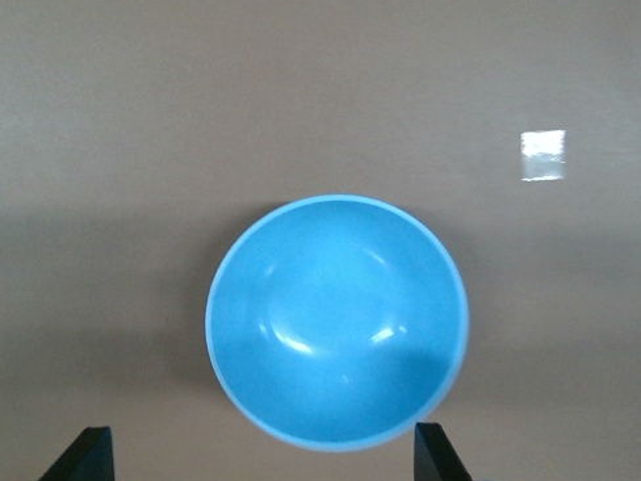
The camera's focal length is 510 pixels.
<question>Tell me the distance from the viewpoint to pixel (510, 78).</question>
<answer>30.9 centimetres.</answer>
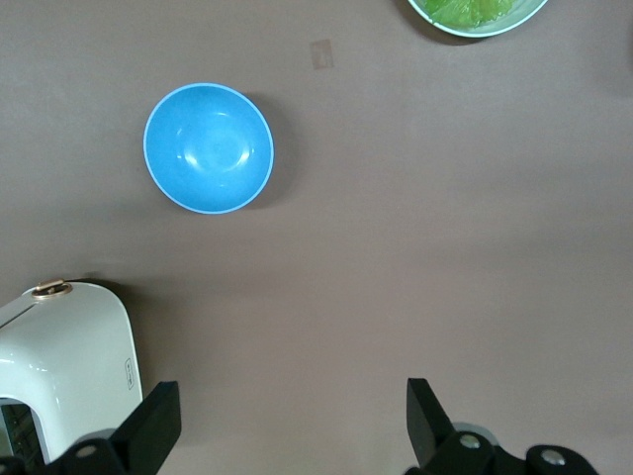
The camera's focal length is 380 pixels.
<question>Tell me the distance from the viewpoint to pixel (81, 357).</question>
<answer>39.0 centimetres.</answer>
